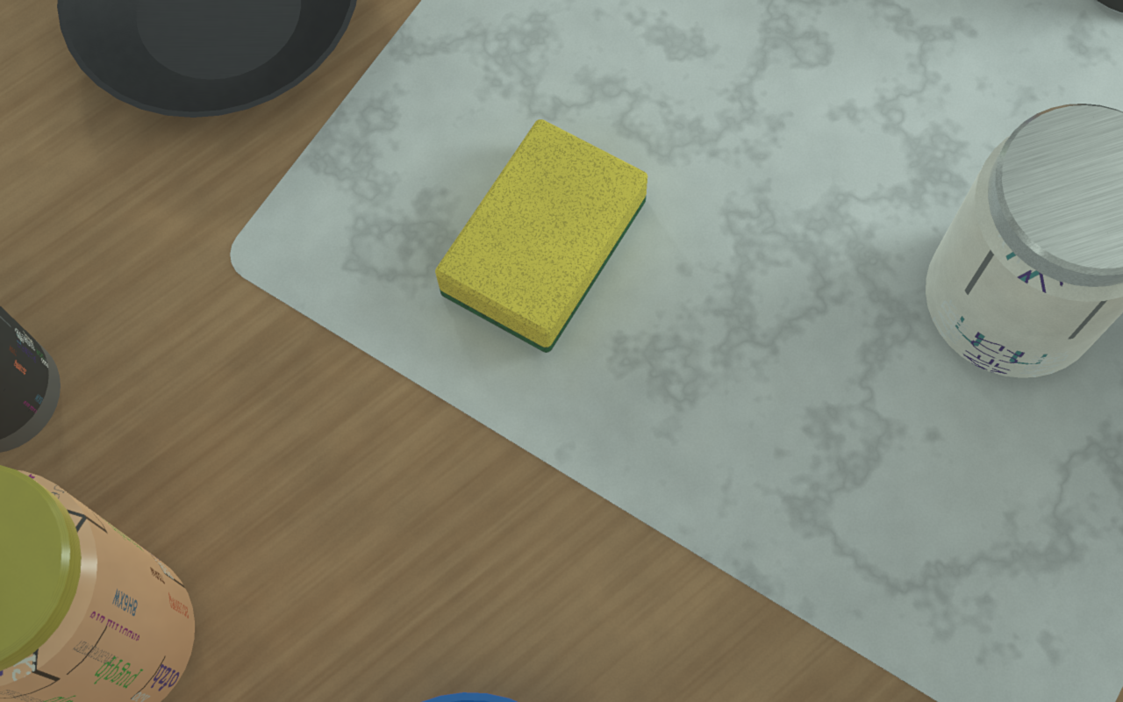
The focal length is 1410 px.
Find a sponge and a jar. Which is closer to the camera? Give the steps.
Sponge: at (542, 234), depth ≈ 63.5 cm
Jar: at (1036, 247), depth ≈ 53.2 cm
Comparison: 53.2 < 63.5
Answer: jar
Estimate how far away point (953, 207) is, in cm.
66.5
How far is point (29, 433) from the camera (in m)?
0.630
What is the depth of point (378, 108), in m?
0.690
